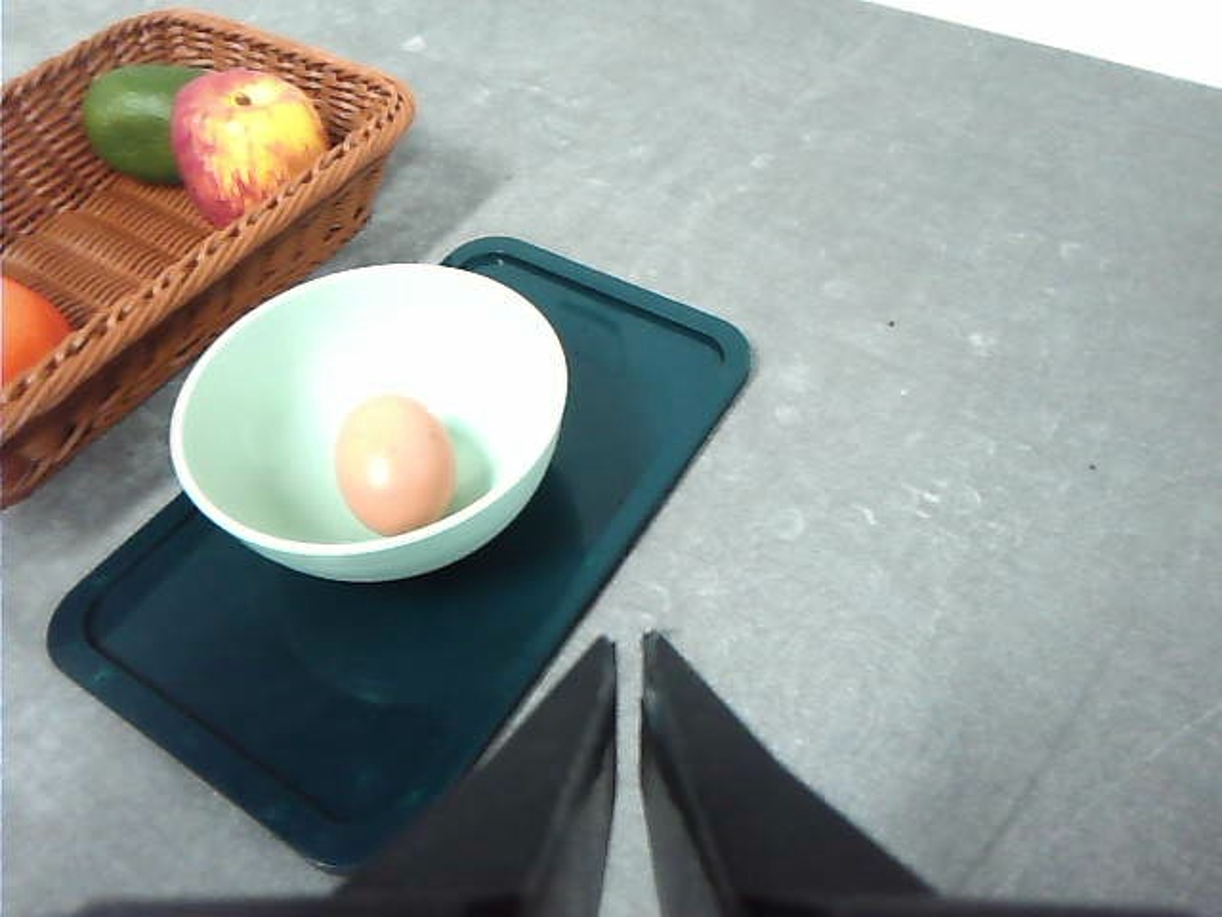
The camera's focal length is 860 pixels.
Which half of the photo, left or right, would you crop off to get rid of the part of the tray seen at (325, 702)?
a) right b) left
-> b
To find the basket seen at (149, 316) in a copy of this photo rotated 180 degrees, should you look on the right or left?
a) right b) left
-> a
